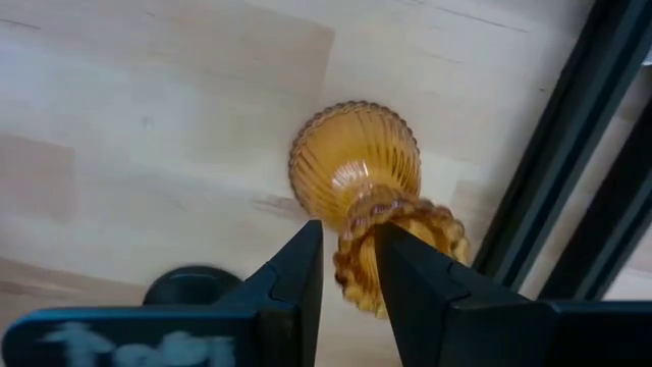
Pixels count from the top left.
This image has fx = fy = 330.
Work out how far point (187,34) is from the camera's viewpoint.
1: 15 cm 2: 27 cm
1
Taking depth into account, what's the distance between point (165,166) and point (187,34)?
1: 12 cm 2: 7 cm
2
What's the camera depth reading for point (534,76)?
1: 9 cm 2: 17 cm
2
What's the camera depth reading for point (608,224)?
1: 19 cm 2: 77 cm 3: 9 cm 4: 38 cm
1
what depth is point (543,61) at
1: 30 cm 2: 17 cm 3: 9 cm 4: 53 cm
2
How far away from the viewer does point (469,194) sit?
1: 19 cm 2: 9 cm 3: 2 cm 4: 4 cm
1
Tell me how far into the scene point (165,166) sits, measured from the camera.
1: 17 cm 2: 8 cm
1
distance camera point (460,137)
1: 38 cm 2: 4 cm 3: 18 cm 4: 8 cm
3
